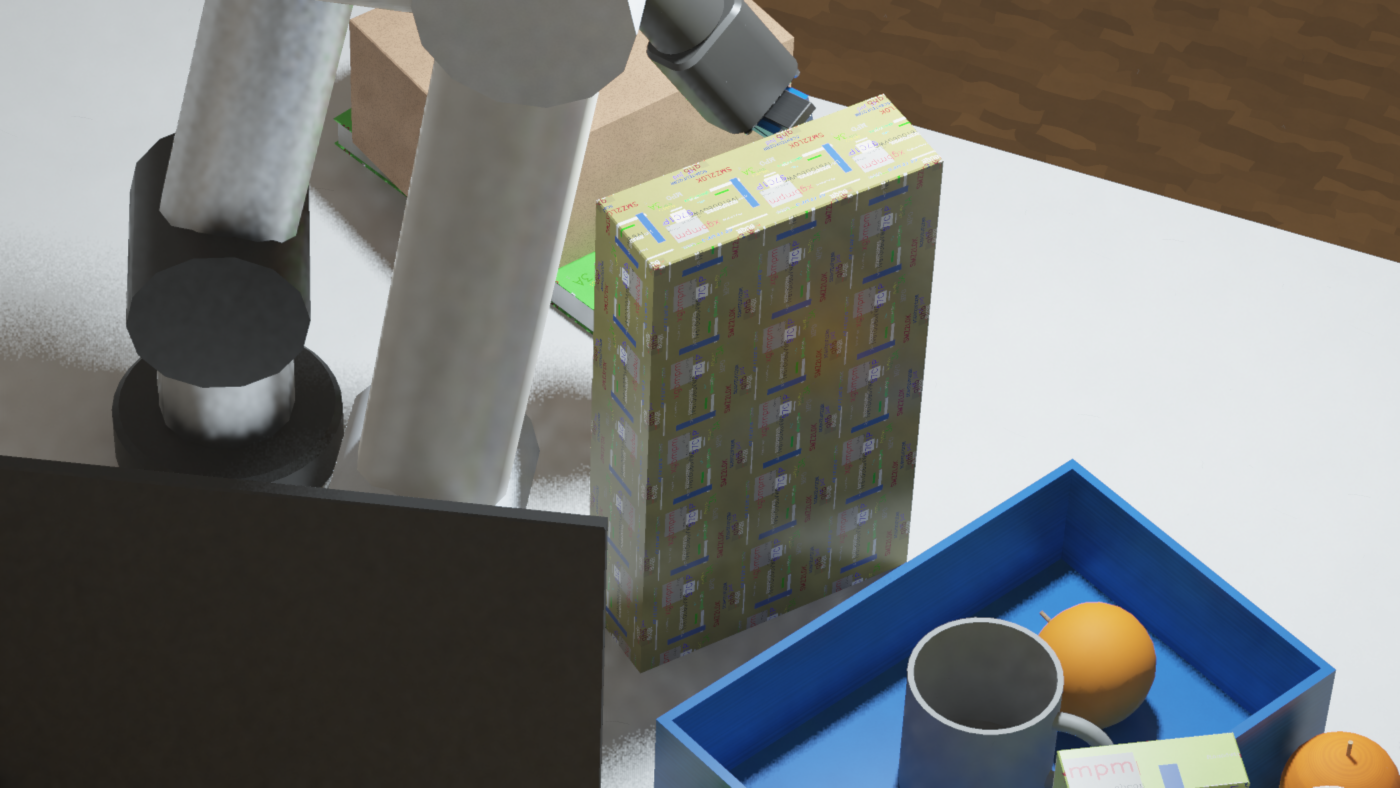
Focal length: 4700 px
1. Range to the point at (71, 528), in meters? No need to be exact. Leave out the unit.
2.0
2. Tell me the distance from the camera to the box at (760, 376). Give it in meters. No need to be exact. Leave out the unit.
2.4
3. How far back from the lens is the mug at (984, 709), in meters? No need to be exact. Leave out the unit.
2.5
4. Out of the point at (889, 314) and the point at (1371, 179), which is closer in?
point at (889, 314)
